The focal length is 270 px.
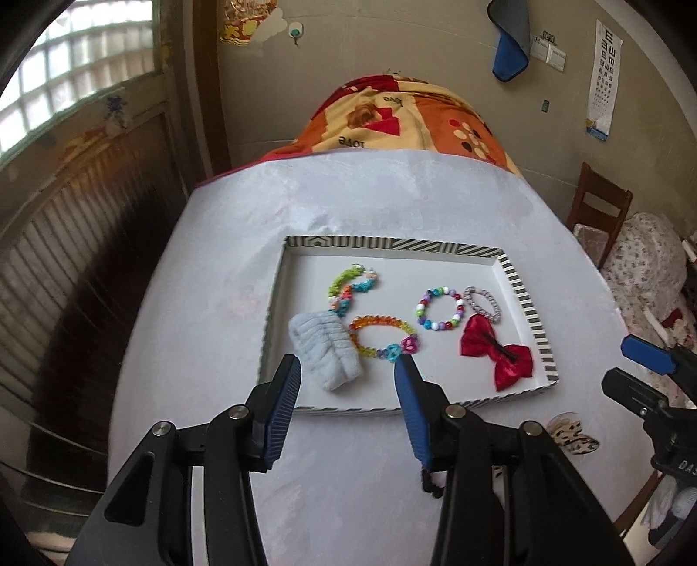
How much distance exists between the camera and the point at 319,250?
1.224 feet

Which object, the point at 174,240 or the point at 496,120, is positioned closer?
the point at 174,240

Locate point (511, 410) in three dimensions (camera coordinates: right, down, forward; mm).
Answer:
(188, 137, 245)

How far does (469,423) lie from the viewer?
69 mm

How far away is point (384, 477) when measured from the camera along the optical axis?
20.4 cm

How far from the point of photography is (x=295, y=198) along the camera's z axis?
1.391ft

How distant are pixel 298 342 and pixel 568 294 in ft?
1.539

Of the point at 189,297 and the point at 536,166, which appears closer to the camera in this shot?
the point at 189,297

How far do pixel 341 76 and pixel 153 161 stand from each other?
1.725 feet

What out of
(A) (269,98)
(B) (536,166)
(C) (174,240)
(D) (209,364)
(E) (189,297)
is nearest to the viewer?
(D) (209,364)

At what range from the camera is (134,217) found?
390 millimetres

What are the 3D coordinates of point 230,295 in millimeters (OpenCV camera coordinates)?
(-154, 5, 327)

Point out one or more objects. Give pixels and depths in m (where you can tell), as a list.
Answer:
- red bow (497, 353): 0.276 m
- multicolour bead bracelet (438, 309)
- tray (527, 301): 0.309 m
- grey scrunchie (327, 348): 0.250 m
- pale hair tie (482, 303)
- orange bead bracelet (379, 335)

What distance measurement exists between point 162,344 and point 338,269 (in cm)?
25.7

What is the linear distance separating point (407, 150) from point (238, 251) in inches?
14.57

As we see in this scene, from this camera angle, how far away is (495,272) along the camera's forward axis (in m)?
0.382

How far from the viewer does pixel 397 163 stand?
18.06 inches

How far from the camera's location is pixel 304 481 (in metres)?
0.198
